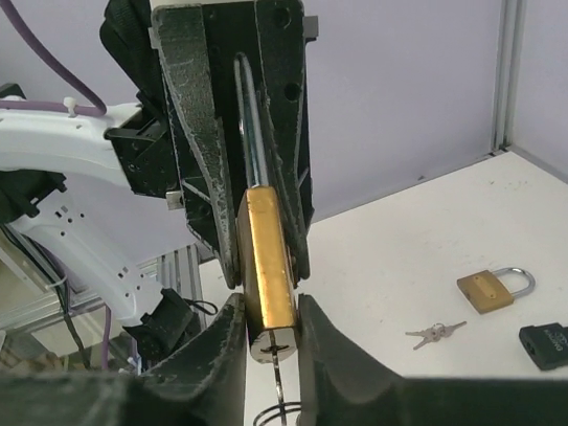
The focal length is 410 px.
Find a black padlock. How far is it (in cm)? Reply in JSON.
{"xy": [550, 344], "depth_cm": 49.7}
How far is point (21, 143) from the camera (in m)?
0.369
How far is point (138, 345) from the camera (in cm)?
57.1
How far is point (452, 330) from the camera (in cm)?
57.9
